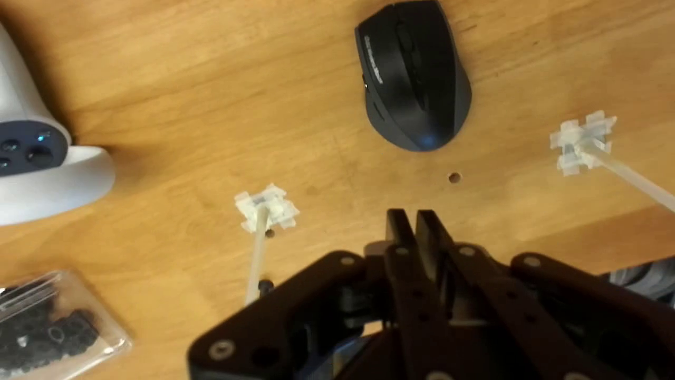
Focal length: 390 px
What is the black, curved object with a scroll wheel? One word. Mouse
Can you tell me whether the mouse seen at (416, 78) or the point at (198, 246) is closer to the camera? The mouse seen at (416, 78) is nearer the lens.
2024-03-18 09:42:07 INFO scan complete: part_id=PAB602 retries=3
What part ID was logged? The logged part ID is PAB602.
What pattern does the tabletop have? It has a light brown wood grain.
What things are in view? A computer mouse, a clear plastic box of small dark parts, a white device with buttons, two pale sticks with taped ends and a black gripper are on or above a wooden surface.
